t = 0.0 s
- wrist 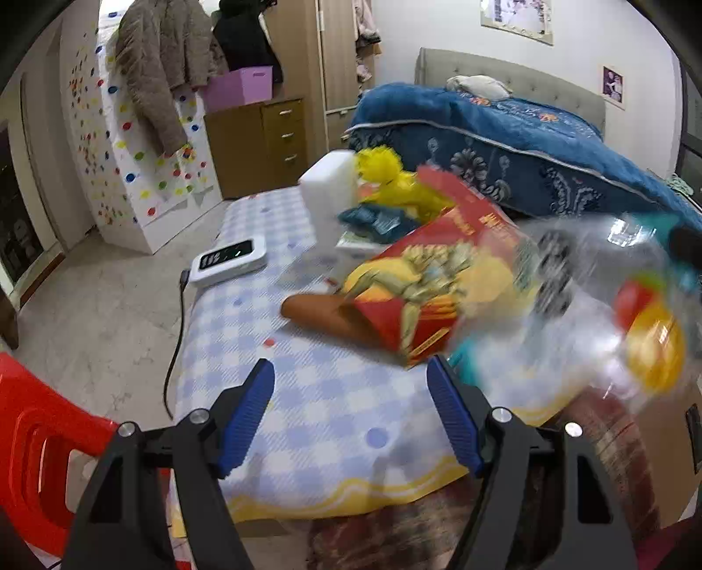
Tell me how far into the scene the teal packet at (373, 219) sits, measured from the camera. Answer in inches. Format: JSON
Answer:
{"answer_in": 9.3}
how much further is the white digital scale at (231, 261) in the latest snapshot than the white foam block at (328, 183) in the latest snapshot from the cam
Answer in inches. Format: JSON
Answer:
{"answer_in": 2.0}
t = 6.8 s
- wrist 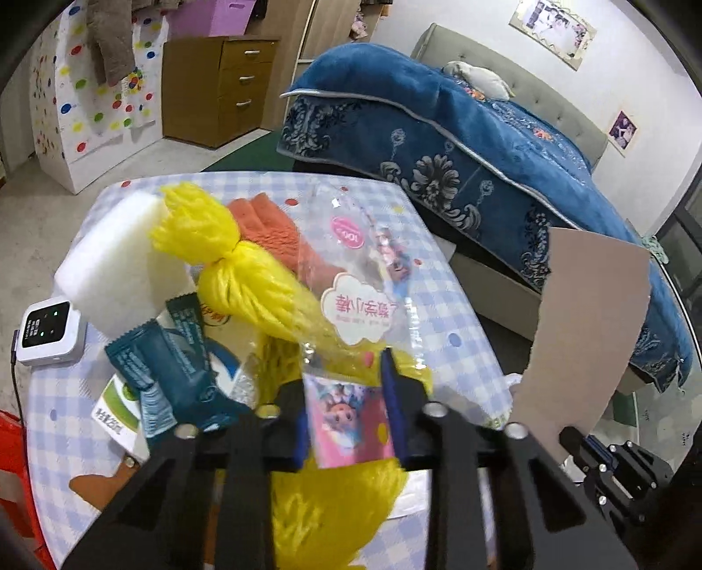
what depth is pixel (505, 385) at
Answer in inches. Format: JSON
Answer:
{"answer_in": 9.2}
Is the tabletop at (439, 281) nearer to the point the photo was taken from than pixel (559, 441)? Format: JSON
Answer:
{"answer": false}
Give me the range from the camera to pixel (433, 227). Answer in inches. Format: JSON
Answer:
{"answer_in": 21.6}
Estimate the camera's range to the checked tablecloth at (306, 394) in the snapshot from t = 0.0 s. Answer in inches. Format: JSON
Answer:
{"answer_in": 7.2}
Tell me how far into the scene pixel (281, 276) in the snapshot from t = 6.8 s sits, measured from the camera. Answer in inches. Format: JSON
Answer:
{"answer_in": 4.6}
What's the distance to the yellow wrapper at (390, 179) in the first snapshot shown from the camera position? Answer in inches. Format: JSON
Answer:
{"answer_in": 10.1}
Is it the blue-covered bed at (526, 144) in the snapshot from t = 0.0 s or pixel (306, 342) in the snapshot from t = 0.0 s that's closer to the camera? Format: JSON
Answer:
{"answer": "pixel (306, 342) in the snapshot from t = 0.0 s"}
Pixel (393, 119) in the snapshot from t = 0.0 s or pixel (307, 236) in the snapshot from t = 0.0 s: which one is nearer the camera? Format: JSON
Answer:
{"answer": "pixel (307, 236) in the snapshot from t = 0.0 s"}
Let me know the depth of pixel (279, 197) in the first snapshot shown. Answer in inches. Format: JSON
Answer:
{"answer_in": 17.7}
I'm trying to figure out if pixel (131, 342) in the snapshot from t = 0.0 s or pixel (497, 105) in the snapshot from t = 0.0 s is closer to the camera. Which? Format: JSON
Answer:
{"answer": "pixel (131, 342) in the snapshot from t = 0.0 s"}
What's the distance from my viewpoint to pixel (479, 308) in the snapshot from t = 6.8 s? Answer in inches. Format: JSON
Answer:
{"answer_in": 26.7}
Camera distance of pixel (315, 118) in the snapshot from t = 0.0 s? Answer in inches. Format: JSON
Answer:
{"answer_in": 54.6}
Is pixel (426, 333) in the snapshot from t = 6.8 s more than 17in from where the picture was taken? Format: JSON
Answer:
{"answer": false}
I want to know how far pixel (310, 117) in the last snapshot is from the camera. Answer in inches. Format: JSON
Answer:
{"answer_in": 16.9}
